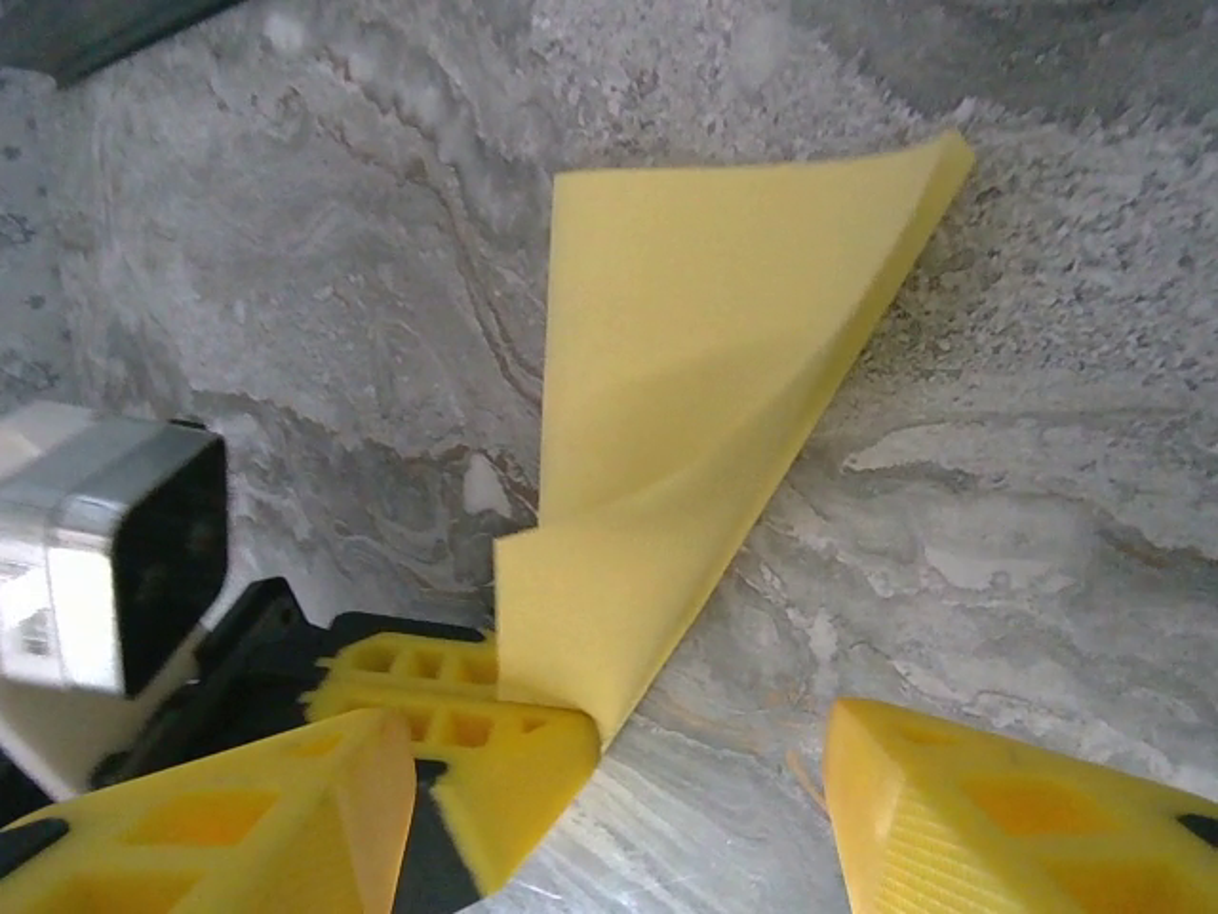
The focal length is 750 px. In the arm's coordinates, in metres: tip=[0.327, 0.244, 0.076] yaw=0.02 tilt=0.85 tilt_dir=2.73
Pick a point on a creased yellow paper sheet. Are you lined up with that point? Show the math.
Creased yellow paper sheet: at (720, 296)
Spot straight below the gripper: (850, 624)
Gap right in the image ~ -0.025 m
Gap up in the image ~ 0.060 m
Image right, in the arm's axes = (cos(yaw), sin(yaw)) = (cos(0.02), sin(0.02)) = (1.000, 0.020)
Image up, in the arm's axes = (-sin(yaw), cos(yaw)) = (-0.020, 1.000)
Move = gap right * image right + gap up * image up = -0.025 * (1.000, 0.020) + 0.060 * (-0.020, 1.000) = (-0.026, 0.059) m
Target = tip + move = (0.327, 0.244) + (-0.026, 0.059) = (0.301, 0.303) m
Length of the move = sqrt((-0.026)**2 + 0.059**2) = 0.064 m
Lined up (within 0.02 m)? 0.064 >= 0.02, so no
